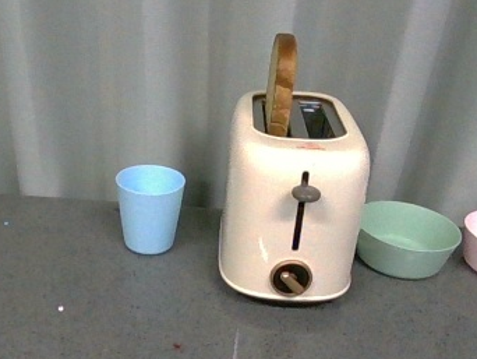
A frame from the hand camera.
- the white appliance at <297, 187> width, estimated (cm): 12.5
